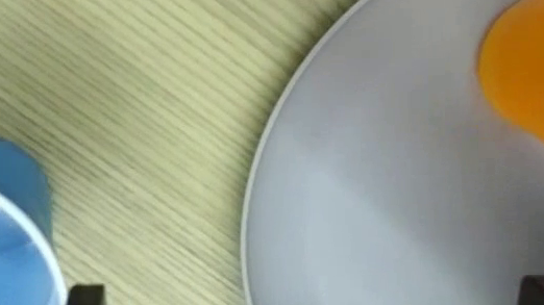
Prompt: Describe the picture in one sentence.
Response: A large round grey plate with a rounded orange object at its upper right sits on a pale, wood-grained surface, with a blue cup at the left edge and dark gripper tips at the bottom.

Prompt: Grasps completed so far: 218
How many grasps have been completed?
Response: 218 grasps

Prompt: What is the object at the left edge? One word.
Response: Cup

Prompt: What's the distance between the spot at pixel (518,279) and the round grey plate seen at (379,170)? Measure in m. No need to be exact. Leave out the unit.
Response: 0.09

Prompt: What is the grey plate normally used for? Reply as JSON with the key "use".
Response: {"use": "serving or holding food"}

